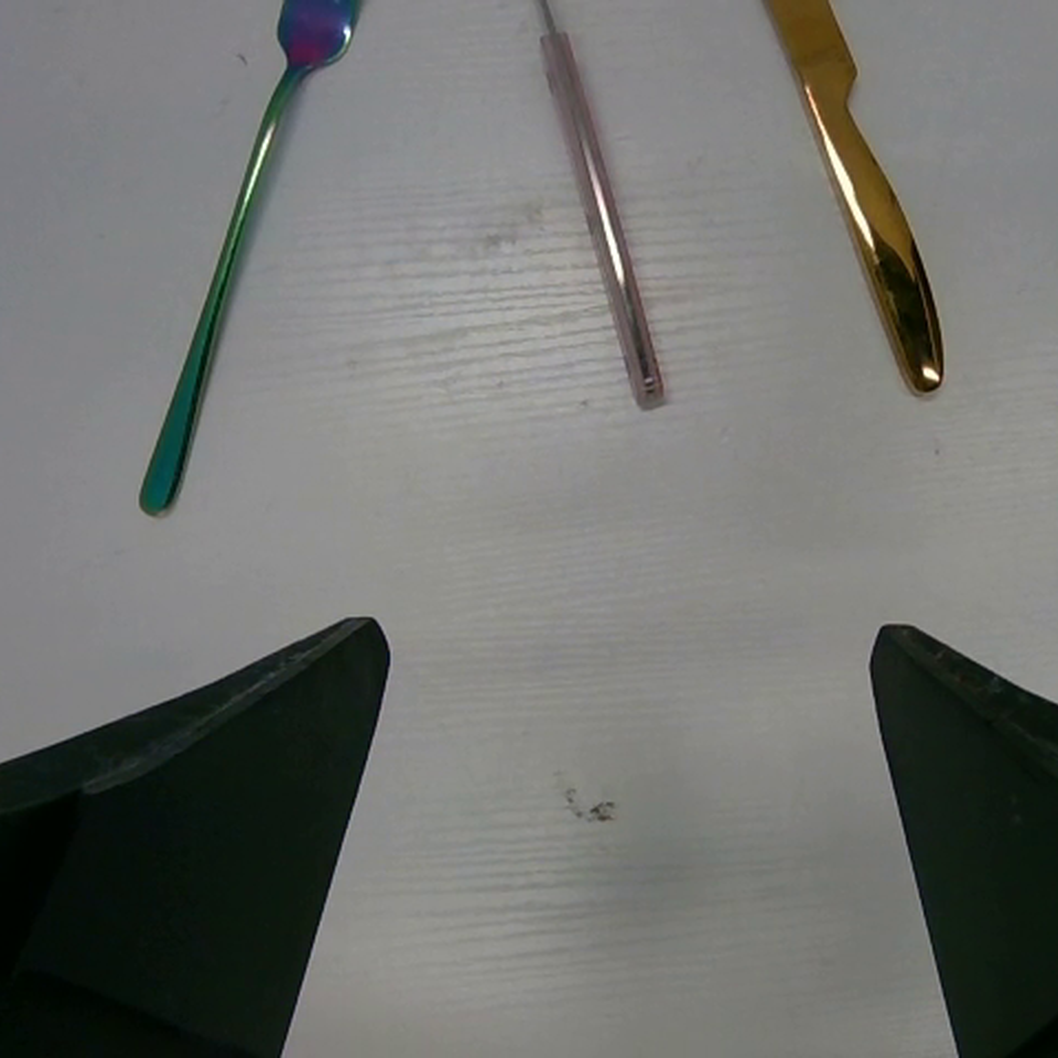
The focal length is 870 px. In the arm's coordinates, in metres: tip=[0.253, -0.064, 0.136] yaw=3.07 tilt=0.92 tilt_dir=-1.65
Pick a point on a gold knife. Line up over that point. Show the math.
Gold knife: at (812, 38)
Where the gripper would land: (639, 609)
Gap right in the image ~ 0.054 m
Gap up in the image ~ 0.178 m
Image right, in the arm's axes = (cos(yaw), sin(yaw)) = (cos(3.07), sin(3.07)) = (-0.997, 0.072)
Image up, in the arm's axes = (-sin(yaw), cos(yaw)) = (-0.072, -0.997)
Move = gap right * image right + gap up * image up = 0.054 * (-0.997, 0.072) + 0.178 * (-0.072, -0.997) = (-0.067, -0.174) m
New position = tip + move = (0.253, -0.064) + (-0.067, -0.174) = (0.186, -0.238) m
Length of the move = sqrt((-0.067)**2 + (-0.174)**2) = 0.186 m
Lined up before moving (within 0.02 m)? 0.186 >= 0.02, so no
